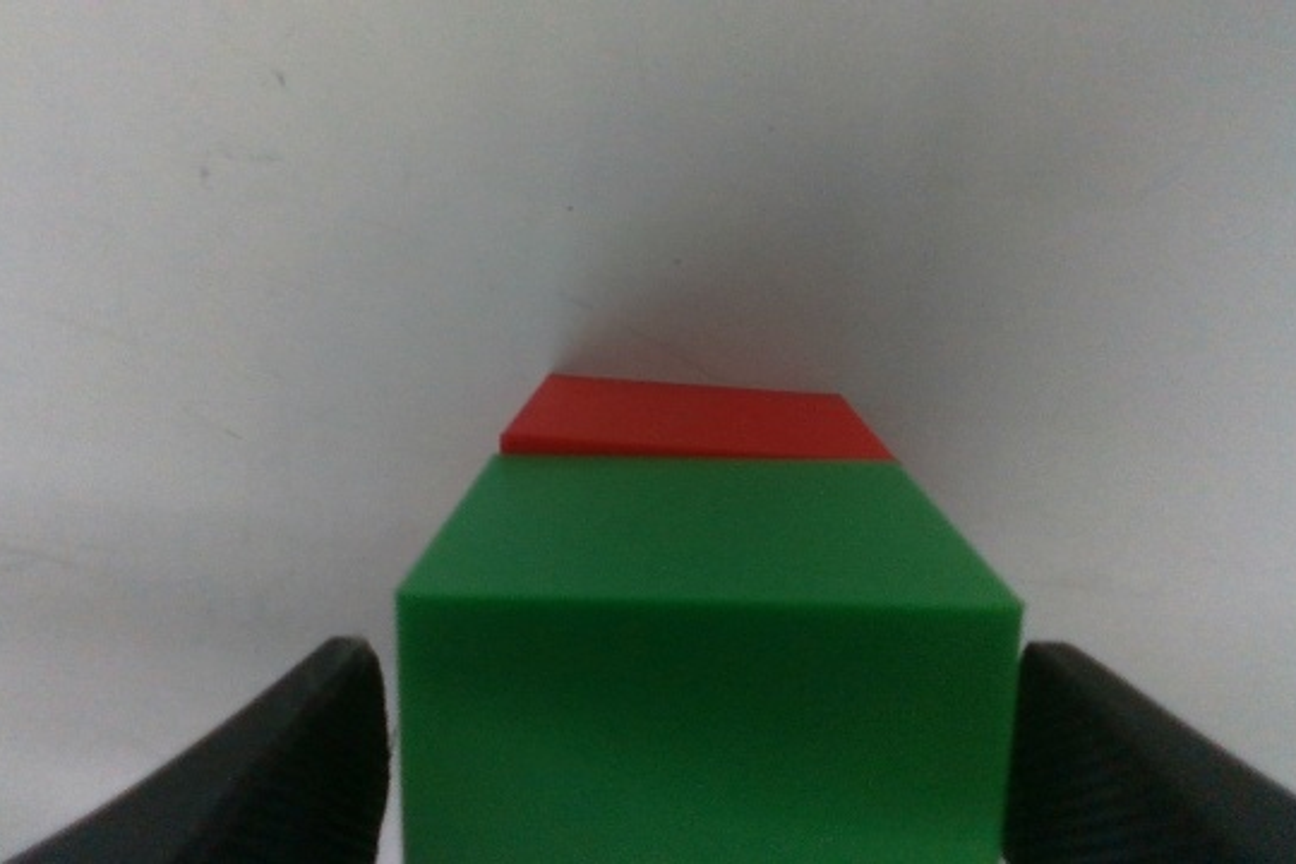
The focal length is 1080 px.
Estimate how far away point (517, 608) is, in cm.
10.1
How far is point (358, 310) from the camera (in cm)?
18.3
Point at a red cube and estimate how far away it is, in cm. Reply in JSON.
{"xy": [692, 418], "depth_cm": 16.4}
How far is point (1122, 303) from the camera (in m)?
0.18
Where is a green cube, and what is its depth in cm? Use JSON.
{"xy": [702, 649], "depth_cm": 10.1}
